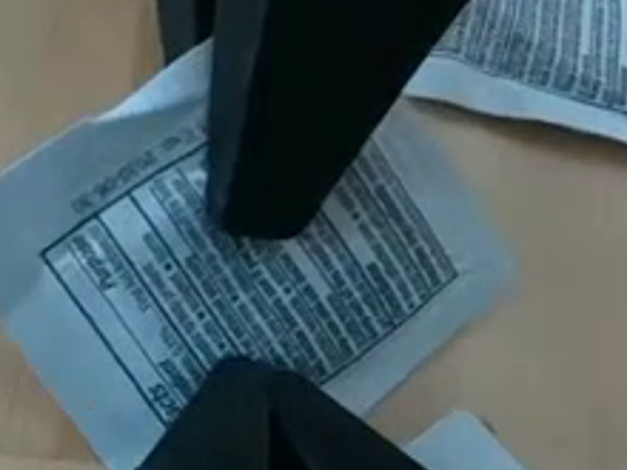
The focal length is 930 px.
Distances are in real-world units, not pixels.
Distance of pixel (448, 260) relative to pixel (58, 260)? Roughly is fine. Answer in a sentence.
I'd say 52 millimetres.
How much is the distance from pixel (437, 388) to pixel (15, 135)? Roughly is fine. Tell me briefly.
Straight line: 70 millimetres.
Which is farther from the spot the photo was taken from, pixel (497, 252) or pixel (58, 260)? Tell me briefly.
pixel (497, 252)
What's the z-distance of pixel (394, 141) from the camera? Roughly is fine. Tell me briefly.
Depth: 123 millimetres.
What distance separates pixel (269, 360) from the camera? Roughly is fine. Tell me briefly.
Close to 111 millimetres.
Is pixel (15, 135) less than 300 millimetres away from where the picture was taken? (yes/no)
Yes
Roughly how far is pixel (497, 252) from pixel (394, 141) in the actual scene? Roughly is fine. Tell me briefly.
~22 millimetres
Depth estimate for pixel (448, 260), please. Roughly is fine. Answer in a sentence.
Its depth is about 126 millimetres.
